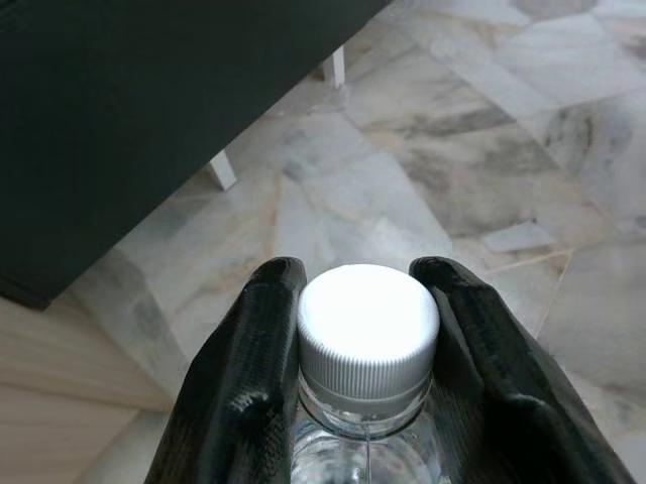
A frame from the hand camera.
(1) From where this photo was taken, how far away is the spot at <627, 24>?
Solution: 110.9 cm.
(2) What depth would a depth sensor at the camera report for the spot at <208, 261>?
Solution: 86.1 cm.
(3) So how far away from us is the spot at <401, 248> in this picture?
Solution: 85.0 cm.
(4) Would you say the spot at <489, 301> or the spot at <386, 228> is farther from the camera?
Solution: The spot at <386, 228>.
